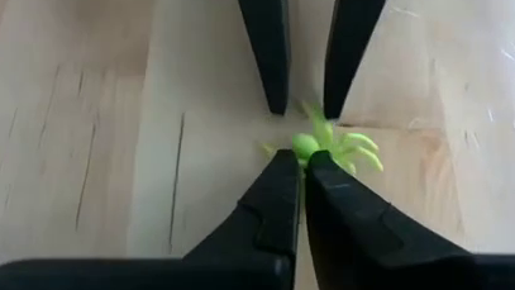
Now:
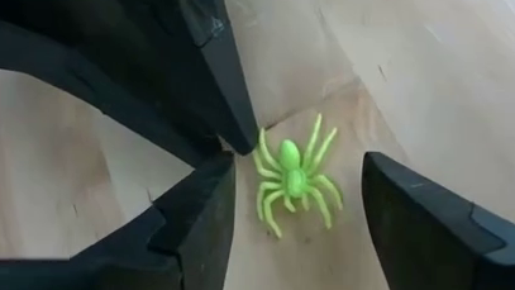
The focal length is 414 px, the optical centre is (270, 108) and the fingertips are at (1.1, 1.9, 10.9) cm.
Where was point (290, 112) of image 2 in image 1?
[372, 123]
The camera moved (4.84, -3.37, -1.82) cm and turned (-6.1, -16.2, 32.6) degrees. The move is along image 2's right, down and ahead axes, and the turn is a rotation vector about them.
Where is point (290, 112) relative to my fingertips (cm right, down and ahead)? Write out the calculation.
Same point in image 1: (372, 123)
Lens distortion: small
With the camera's turn undone = (372, 123) rotated by (6.1, 16.2, -32.6) degrees = (482, -20)
Shift in x = 482 − 290 = 192 px
Pixels from centre = 482 − 270 = 212 px
Depth = (focal length × move right − pixels from centre × move ahead) / shift = (414 × 4.84 − 212 × (-1.82)) / 192 = (2003.76 − (-385.84)) / 192 = 2389.6 / 192 = 12.4 cm
Right of the camera = (x − centre x) × depth / focal length = (290 − 270) × 12.4 / 414 = 0.6 cm
Down from the camera = (y − centre y) × depth / focal length = (112 − 108) × 12.4 / 414 = 0.1 cm
Offset = (right, down, depth) − fingertips = (0.6, 0.1, 12.4) − (1.1, 1.9, 10.9) = (-0.5, -1.8, 1.5) cm
If I closed now, would that point be between the fingertips? no
